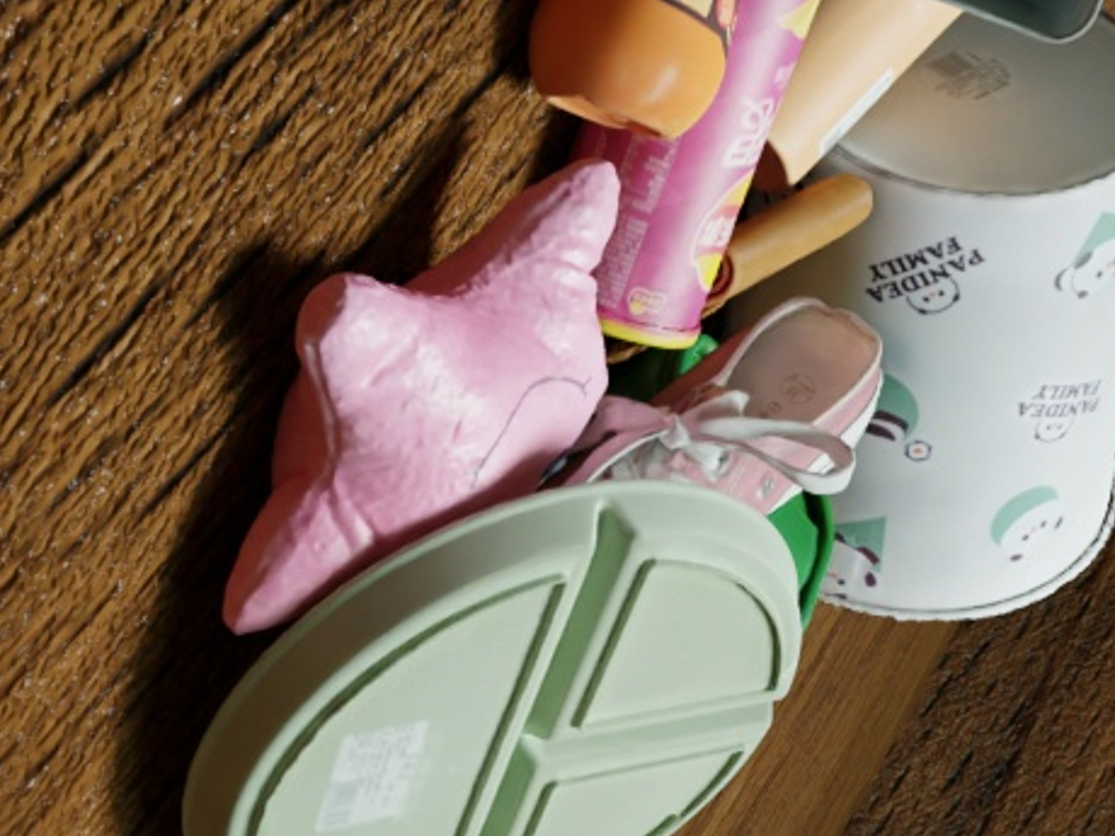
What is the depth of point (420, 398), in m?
0.69
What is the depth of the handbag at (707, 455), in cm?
96.3
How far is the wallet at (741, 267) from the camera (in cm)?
94.1
